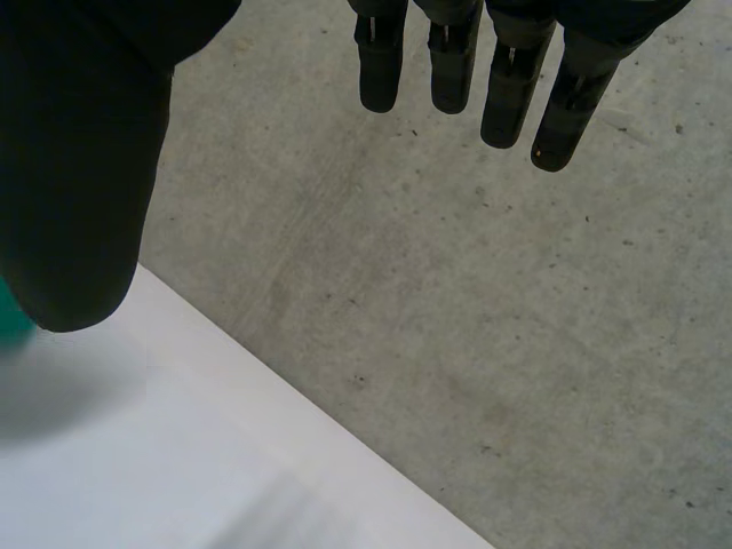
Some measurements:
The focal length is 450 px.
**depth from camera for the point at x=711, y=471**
It's 556 mm away.

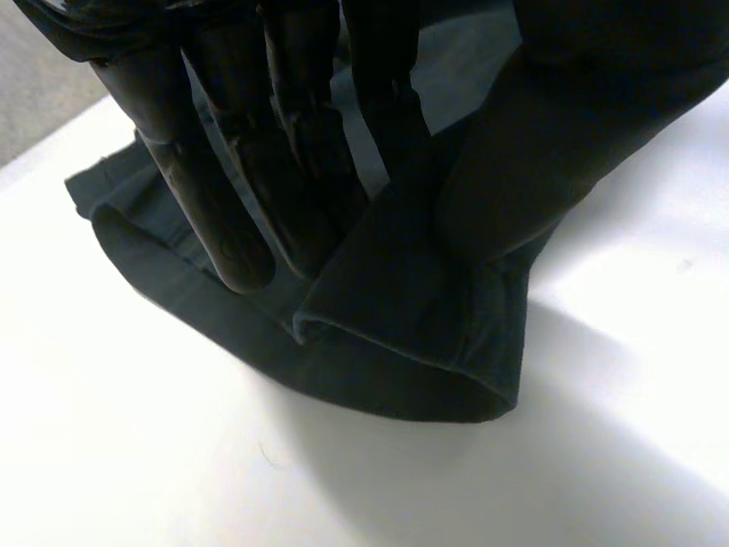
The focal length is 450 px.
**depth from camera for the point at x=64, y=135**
It's 591 mm away.

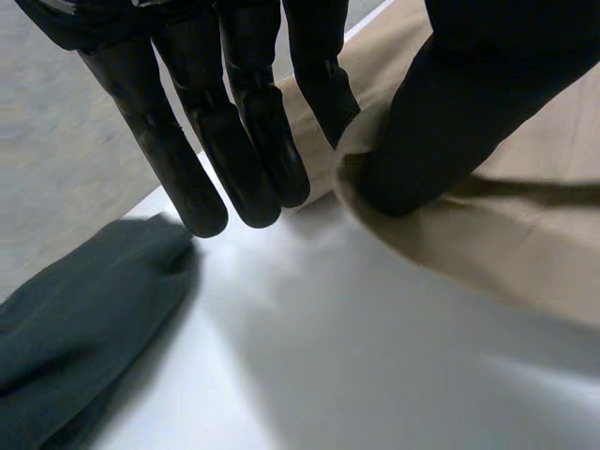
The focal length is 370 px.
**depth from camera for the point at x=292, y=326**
It's 158 mm away.

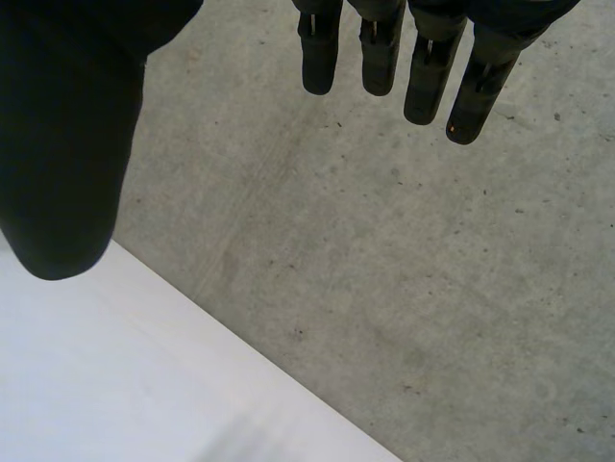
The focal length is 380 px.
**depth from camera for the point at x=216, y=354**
It's 605 mm away.

